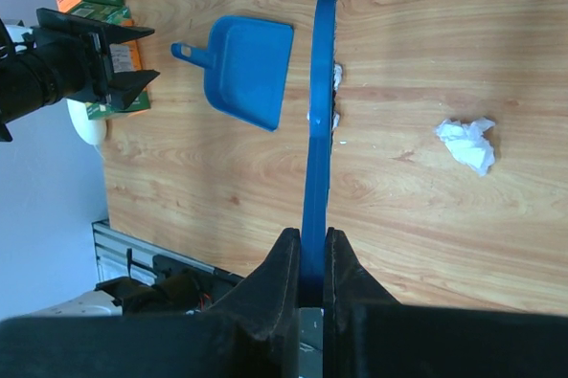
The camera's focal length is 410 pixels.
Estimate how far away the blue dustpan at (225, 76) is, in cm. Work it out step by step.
Actual size ~ 11.9 cm
Edges: (220, 110), (236, 16)
Size in pixels = sqrt((236 - 220)**2 + (110 - 16)**2) = 95 px
Depth = focal length * actual size / size in pixels = 410 * 11.9 / 95 = 51.4 cm
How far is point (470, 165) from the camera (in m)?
0.370
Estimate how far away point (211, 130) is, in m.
0.580
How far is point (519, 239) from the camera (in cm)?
37.4
